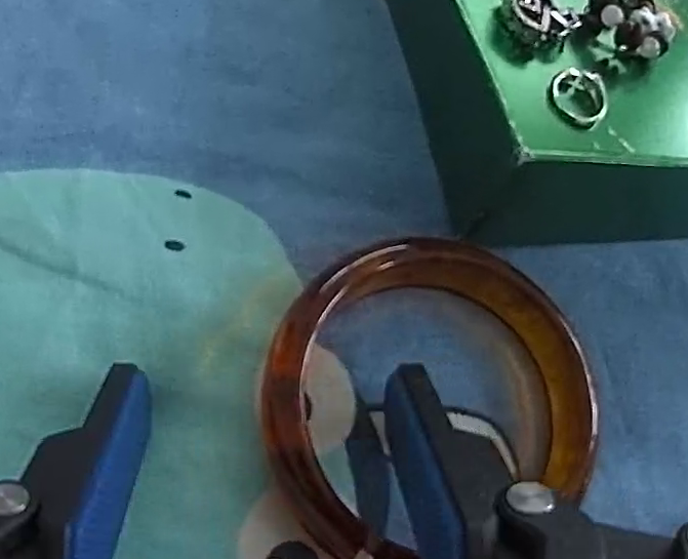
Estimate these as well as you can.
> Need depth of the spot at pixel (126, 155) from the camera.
5.6 inches or so.
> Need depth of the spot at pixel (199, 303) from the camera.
5.2 inches or so.
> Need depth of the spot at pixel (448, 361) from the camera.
5.5 inches or so.
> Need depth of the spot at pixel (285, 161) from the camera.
6.0 inches or so.
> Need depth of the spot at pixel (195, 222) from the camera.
5.5 inches or so.
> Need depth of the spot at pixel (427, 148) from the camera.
6.4 inches or so.
